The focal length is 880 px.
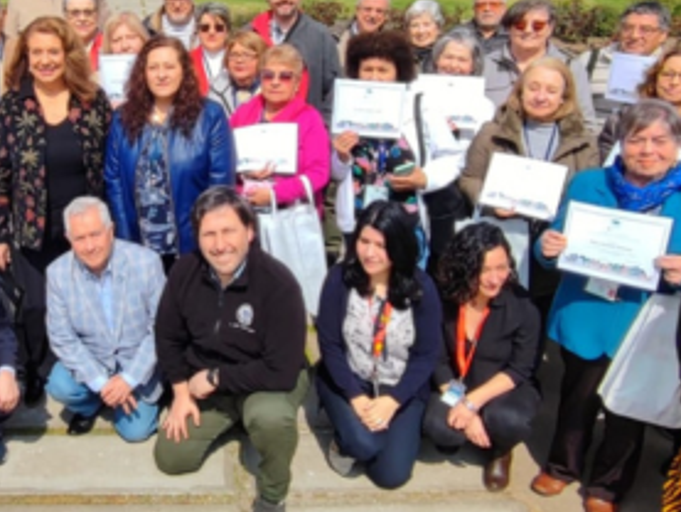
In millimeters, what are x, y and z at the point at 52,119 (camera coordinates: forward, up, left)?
(4953, 806, 1682)

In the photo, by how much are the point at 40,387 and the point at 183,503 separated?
4.48ft

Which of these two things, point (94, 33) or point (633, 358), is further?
point (94, 33)

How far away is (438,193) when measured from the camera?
5829 mm

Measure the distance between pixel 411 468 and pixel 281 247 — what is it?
1.48 metres

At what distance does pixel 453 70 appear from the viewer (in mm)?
6021

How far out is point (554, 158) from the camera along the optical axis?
17.2 ft

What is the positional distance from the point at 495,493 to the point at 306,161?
85.1 inches

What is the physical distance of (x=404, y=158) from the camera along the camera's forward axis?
5.56 m

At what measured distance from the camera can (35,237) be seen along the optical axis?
196 inches

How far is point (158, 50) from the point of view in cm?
484

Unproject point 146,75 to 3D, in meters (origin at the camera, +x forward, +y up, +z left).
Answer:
(4.90, 1.03, 1.11)

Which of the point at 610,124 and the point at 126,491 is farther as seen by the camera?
the point at 610,124

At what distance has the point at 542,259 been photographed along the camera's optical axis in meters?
4.77

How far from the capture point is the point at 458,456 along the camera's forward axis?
518 cm

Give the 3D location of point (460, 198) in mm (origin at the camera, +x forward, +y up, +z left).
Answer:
(5764, 363, -719)

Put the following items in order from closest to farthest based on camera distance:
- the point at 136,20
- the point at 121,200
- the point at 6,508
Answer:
the point at 6,508 → the point at 121,200 → the point at 136,20

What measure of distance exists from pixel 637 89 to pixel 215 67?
9.11 ft

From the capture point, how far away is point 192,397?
4.67 m

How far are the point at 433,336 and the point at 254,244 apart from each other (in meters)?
1.03

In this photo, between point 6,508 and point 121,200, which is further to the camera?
point 121,200

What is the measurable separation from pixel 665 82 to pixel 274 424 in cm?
301

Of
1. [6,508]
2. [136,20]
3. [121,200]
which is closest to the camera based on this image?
[6,508]
